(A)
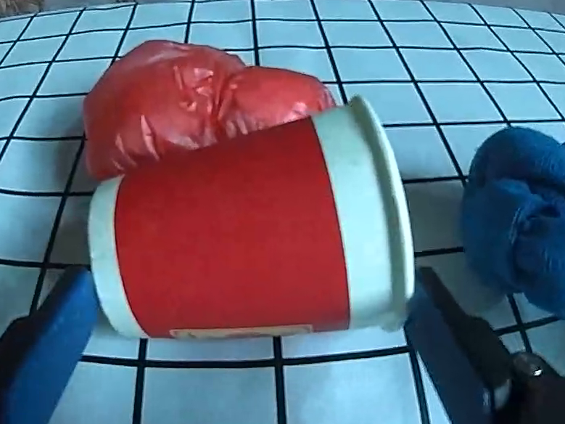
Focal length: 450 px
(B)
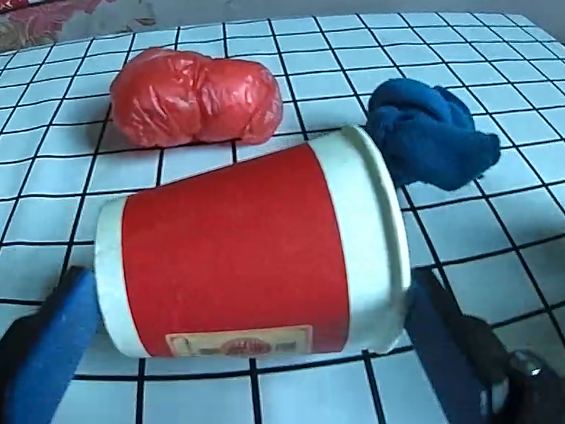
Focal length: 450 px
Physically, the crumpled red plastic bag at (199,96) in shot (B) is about 10.1 centimetres in length.
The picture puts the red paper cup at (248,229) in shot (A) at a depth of 10.5 centimetres.
